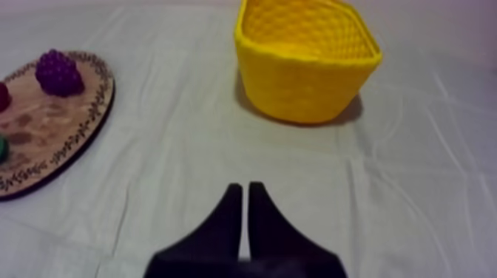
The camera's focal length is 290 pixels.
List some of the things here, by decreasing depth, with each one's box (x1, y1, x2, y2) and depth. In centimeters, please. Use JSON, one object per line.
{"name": "purple toy grapes", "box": [36, 50, 84, 97], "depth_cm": 34.2}
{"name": "round wooden board", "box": [0, 52, 115, 201], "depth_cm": 31.6}
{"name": "yellow basket", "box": [235, 0, 382, 123], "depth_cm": 28.0}

